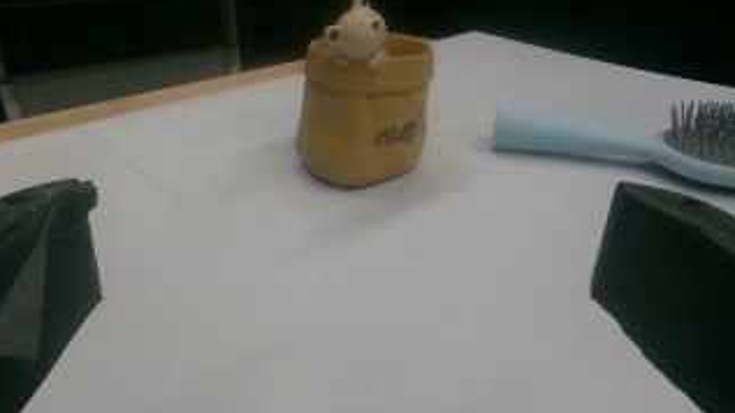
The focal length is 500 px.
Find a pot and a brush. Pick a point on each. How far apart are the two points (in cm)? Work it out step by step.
Pot: pixel (367, 112), depth: about 28.0 cm
Brush: pixel (641, 142), depth: about 32.8 cm
Offset in the image plane: about 18.5 cm
Depth offset = 32.8 - 28.0 = 4.8 cm
Total distance = sqrt(offset in the image plane^2 + depth offset^2) = sqrt(18.5^2 + 4.8^2) = 19.1 cm
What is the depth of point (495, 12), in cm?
89.4
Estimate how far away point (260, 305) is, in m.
0.218
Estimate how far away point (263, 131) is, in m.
0.384
